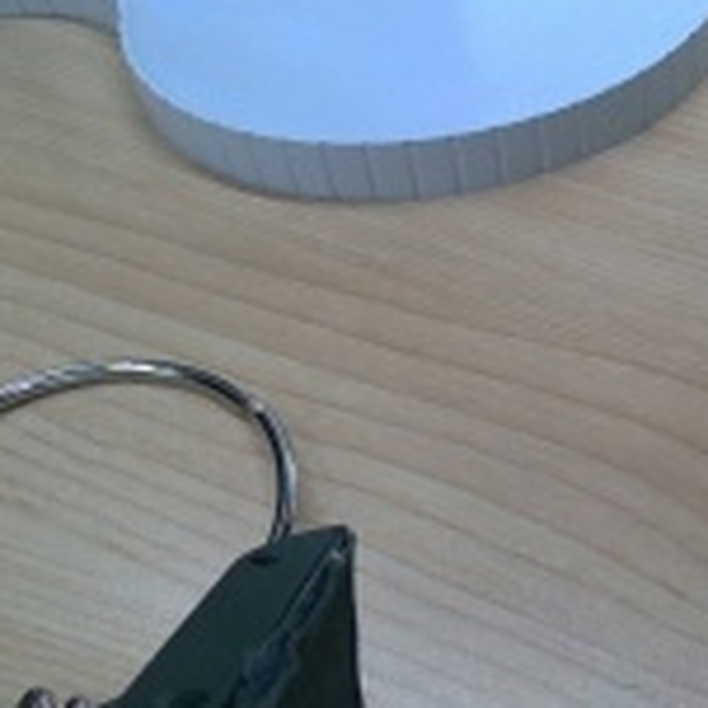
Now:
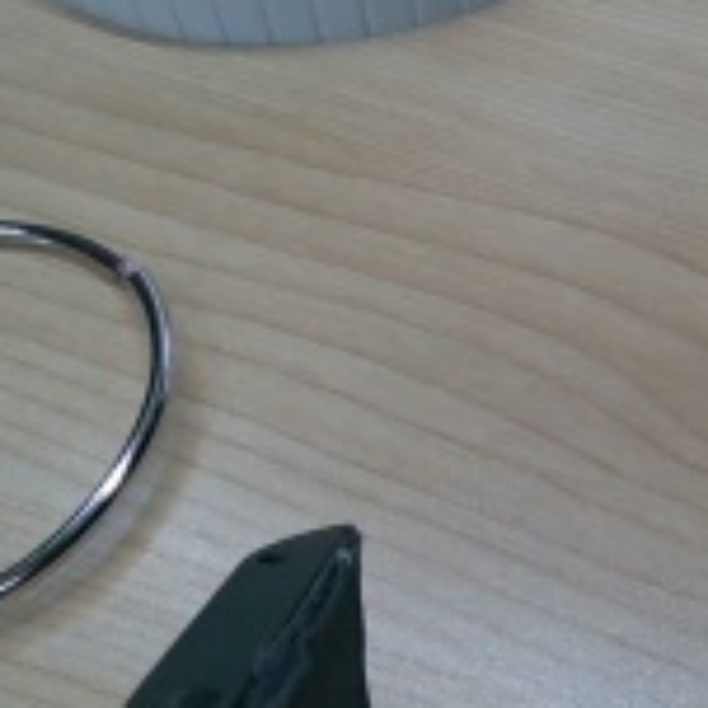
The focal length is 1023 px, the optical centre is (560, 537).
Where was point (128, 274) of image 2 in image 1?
[254, 409]
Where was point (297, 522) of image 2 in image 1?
[404, 637]
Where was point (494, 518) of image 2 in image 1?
[577, 636]
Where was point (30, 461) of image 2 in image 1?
[170, 577]
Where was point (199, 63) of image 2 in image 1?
[311, 216]
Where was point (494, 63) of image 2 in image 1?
[573, 218]
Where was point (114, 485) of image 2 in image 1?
hidden
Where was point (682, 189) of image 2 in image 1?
out of view
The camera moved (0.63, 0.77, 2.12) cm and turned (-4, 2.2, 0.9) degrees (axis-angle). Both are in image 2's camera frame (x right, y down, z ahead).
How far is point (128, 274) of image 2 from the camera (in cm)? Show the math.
Same point in image 1: (254, 409)
Lens distortion: small
Corrected for the turn = (254, 409) rotated by (4, -2.2, -0.9) degrees = (204, 339)
Parallax in x = 204 − 128 = 76 px
Pixels from centre = 204 − 560 = -356 px
Depth = (focal length × move right − pixels from centre × move ahead) / parallax = (1023 × 0.63 − (-356) × 2.12) / 76 = (644.49 − (-754.72)) / 76 = 1399.21 / 76 = 18.4 cm
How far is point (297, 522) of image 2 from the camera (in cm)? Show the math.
Same point in image 1: (404, 637)
Lens distortion: small
Corrected for the turn = (404, 637) rotated by (4, -2.2, -0.9) degrees = (365, 568)
Parallax in x = 365 − 297 = 68 px
Pixels from centre = 365 − 560 = -195 px
Depth = (focal length × move right − pixels from centre × move ahead) / parallax = (1023 × 0.63 − (-195) × 2.12) / 68 = (644.49 − (-413.4)) / 68 = 1057.89 / 68 = 15.6 cm
